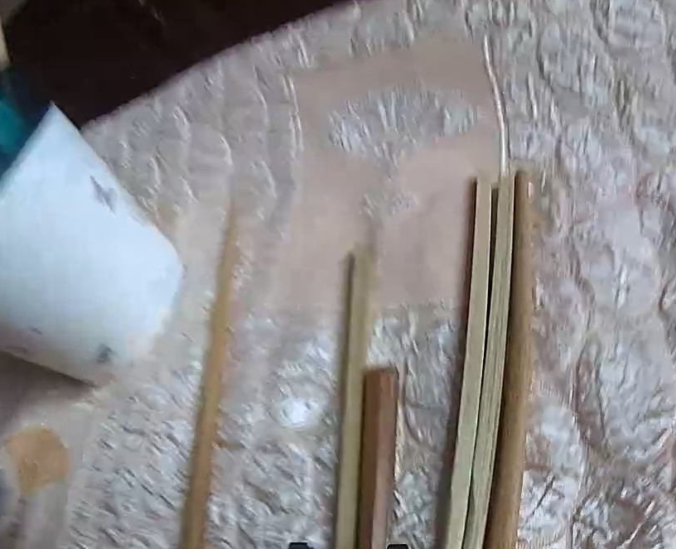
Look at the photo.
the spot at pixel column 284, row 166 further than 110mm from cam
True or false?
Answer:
True.
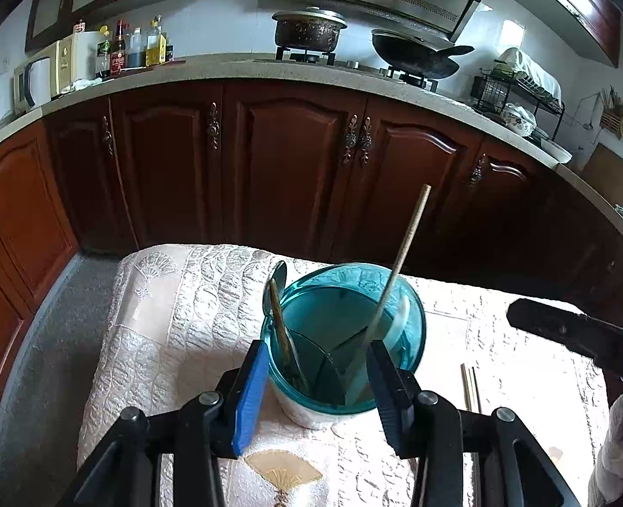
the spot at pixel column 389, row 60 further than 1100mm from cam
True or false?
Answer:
False.
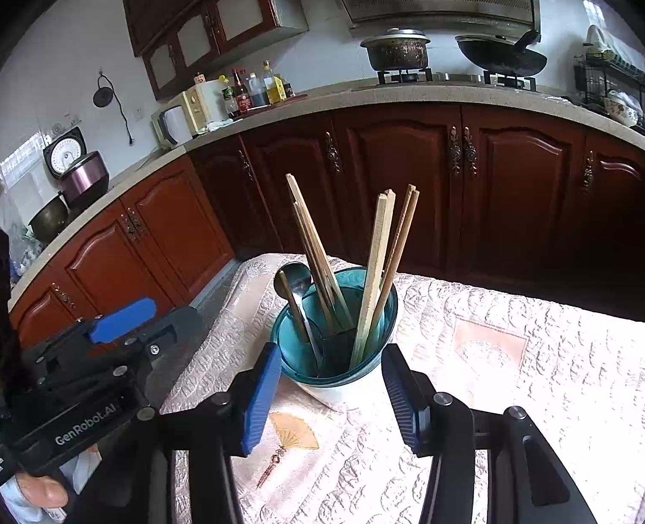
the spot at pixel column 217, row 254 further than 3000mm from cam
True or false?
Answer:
False.
